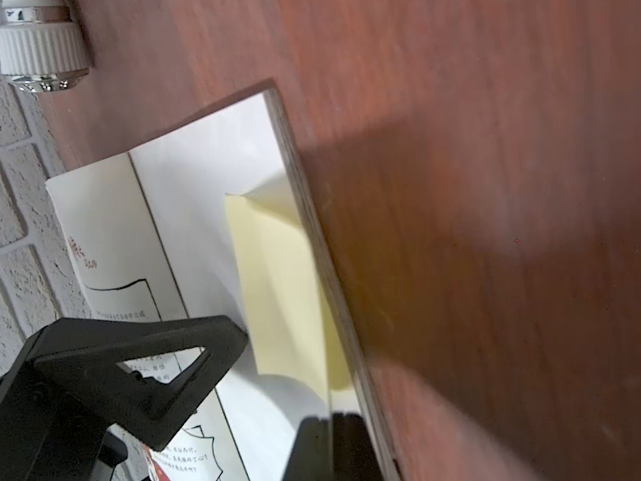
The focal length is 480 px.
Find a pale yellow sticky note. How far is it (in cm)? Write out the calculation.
Position in the image: (293, 334)
Endpoints: (251, 200), (308, 385)
Size in pixels = sqrt((308 - 251)^2 + (385 - 200)^2) = 194 px
True size: about 5.1 cm
Distance from the camera = focal length * true size / size in pixels = 480 * 5.1 / 194 = 12.6 cm
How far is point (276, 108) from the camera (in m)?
0.104
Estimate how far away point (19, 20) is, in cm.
22.8
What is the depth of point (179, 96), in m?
0.156
